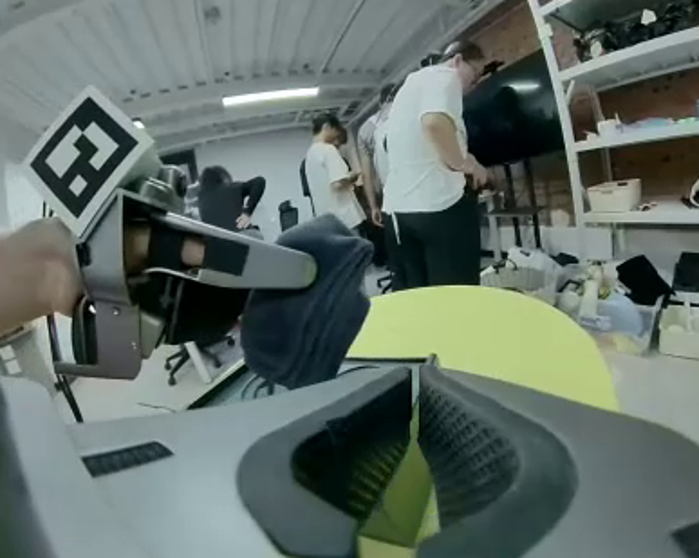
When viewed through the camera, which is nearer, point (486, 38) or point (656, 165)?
point (656, 165)

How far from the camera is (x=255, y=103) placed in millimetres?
4020

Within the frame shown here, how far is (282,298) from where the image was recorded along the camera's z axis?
0.668ft

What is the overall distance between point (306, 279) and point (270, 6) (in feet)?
10.456

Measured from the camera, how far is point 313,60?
3111 mm

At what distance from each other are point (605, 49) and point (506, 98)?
0.884m

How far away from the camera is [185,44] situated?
2.167 metres

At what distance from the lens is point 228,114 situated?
3981 mm

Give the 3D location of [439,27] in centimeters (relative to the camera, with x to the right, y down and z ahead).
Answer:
(91.5, -291.6, 226.3)

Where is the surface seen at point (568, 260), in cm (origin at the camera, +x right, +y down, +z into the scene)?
(145.8, -7.4, 148.1)

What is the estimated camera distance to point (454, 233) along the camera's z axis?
1.068m

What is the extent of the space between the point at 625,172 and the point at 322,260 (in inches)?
95.02

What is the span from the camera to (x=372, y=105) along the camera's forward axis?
428.1 cm

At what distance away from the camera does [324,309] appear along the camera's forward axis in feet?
0.681

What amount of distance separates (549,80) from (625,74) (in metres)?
0.533

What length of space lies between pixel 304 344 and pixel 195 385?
2494 millimetres

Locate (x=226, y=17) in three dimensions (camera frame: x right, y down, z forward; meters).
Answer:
(-1.364, -2.416, 1.927)

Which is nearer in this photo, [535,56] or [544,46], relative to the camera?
[544,46]

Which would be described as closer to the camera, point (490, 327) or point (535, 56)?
point (490, 327)

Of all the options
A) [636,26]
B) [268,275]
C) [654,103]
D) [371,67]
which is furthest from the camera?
[371,67]

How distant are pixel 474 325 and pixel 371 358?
0.225m

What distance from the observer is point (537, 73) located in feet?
4.094

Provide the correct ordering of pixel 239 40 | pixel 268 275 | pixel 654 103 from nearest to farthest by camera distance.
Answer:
pixel 268 275
pixel 654 103
pixel 239 40
